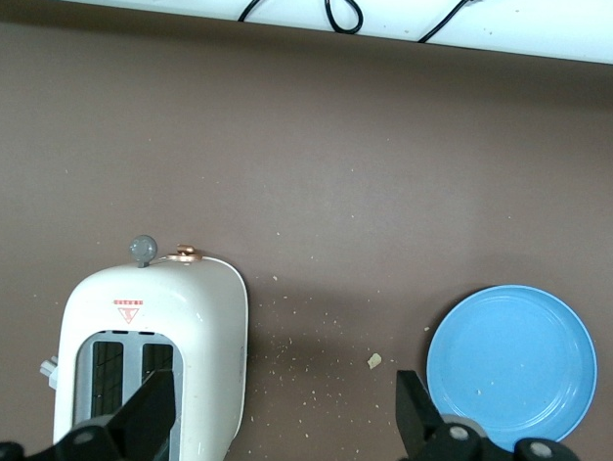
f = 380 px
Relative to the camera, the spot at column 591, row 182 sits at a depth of 18.3in.
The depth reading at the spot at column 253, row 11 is 18.6in.
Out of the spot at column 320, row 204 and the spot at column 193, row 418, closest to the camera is the spot at column 193, row 418.
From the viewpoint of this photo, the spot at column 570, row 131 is 18.4in away.
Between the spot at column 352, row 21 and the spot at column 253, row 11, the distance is 4.9in.
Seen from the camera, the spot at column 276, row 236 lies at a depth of 18.6in.
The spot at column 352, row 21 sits 18.6in from the camera.
